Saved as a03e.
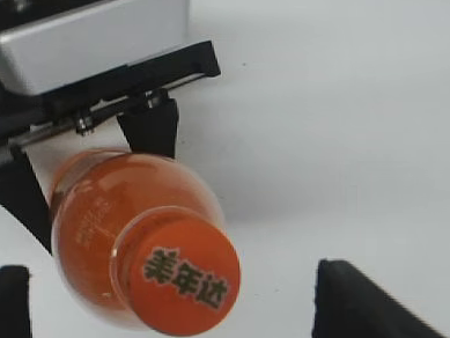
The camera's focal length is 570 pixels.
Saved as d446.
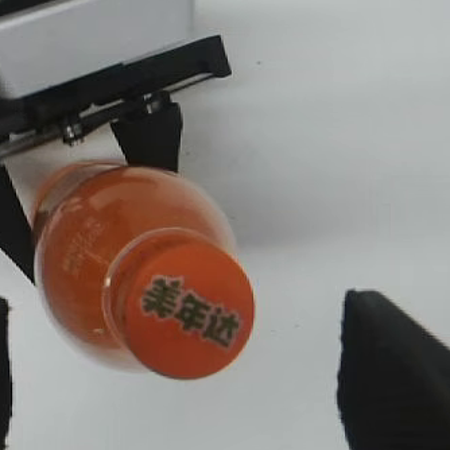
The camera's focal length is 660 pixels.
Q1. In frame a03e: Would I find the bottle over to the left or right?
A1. left

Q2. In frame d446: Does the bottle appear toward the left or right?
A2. left

